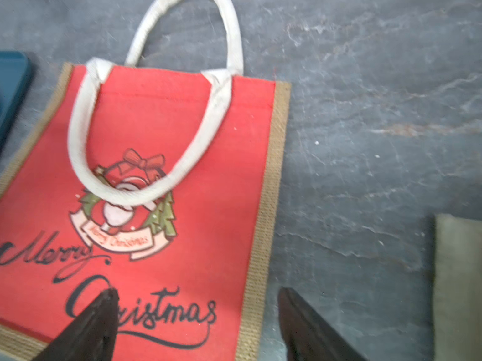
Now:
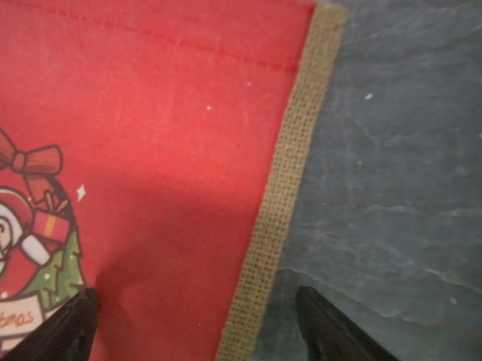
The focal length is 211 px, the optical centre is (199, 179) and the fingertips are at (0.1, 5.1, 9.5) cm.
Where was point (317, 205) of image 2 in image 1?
[298, 197]
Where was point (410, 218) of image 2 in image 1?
[349, 200]
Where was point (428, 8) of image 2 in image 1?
[338, 102]
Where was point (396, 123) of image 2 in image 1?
[333, 153]
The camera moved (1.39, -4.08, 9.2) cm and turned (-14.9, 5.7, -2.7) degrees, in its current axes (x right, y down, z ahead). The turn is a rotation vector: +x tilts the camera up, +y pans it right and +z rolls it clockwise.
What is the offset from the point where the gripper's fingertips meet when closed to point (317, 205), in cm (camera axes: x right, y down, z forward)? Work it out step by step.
Same point in image 1: (298, 197)
Lens distortion: small
Corrected for the turn = (298, 197) rotated by (14.9, -5.7, 2.7) degrees = (274, 146)
Disparity in y = 146 - 205 = -59 px
Pixels from centre = 146 - 179 = -33 px
Depth = (focal length · move down - pixels from centre · move ahead) / disparity = (211 · (-4.08) - (-33) · 9.2) / (-59) = (-860.88 - (-303.6)) / (-59) = -557.28 / (-59) = 9.4 cm
Right of the camera = (x - centre x) · depth / focal length = (317 - 199) · 9.4 / 211 = 5.3 cm
Down from the camera = (y - centre y) · depth / focal length = (205 - 179) · 9.4 / 211 = 1.2 cm
From the fingertips = (right, down, depth) - fingertips = (5.3, 1.2, 9.4) - (0.1, 5.1, 9.5) = (5.2, -3.9, -0.1) cm
Is that point where the fingertips would close? no
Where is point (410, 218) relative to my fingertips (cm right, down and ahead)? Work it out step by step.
Same point in image 1: (349, 200)
Lens distortion: small
Corrected for the turn = (349, 200) rotated by (14.9, -5.7, 2.7) degrees = (320, 151)
Disparity in x = 320 - 410 = -90 px
Pixels from centre = 320 - 199 = 121 px
Depth = (focal length · move right - pixels from centre · move ahead) / disparity = (211 · 1.39 - 121 · 9.2) / (-90) = (293.29 - 1113.2) / (-90) = -819.91 / (-90) = 9.1 cm
Right of the camera = (x - centre x) · depth / focal length = (410 - 199) · 9.1 / 211 = 9.1 cm
Down from the camera = (y - centre y) · depth / focal length = (218 - 179) · 9.1 / 211 = 1.7 cm
From the fingertips = (right, down, depth) - fingertips = (9.1, 1.7, 9.1) - (0.1, 5.1, 9.5) = (9.0, -3.4, -0.4) cm
Is that point where the fingertips would close? no
